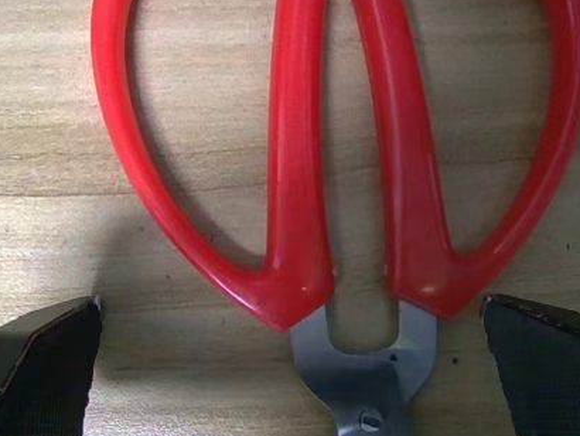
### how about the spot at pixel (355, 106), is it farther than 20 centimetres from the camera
no

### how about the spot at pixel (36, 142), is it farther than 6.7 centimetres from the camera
yes

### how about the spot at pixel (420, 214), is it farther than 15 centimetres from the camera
no

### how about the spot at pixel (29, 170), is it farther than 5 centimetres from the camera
yes

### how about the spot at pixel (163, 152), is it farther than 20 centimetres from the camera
no

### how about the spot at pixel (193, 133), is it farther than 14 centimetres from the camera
no

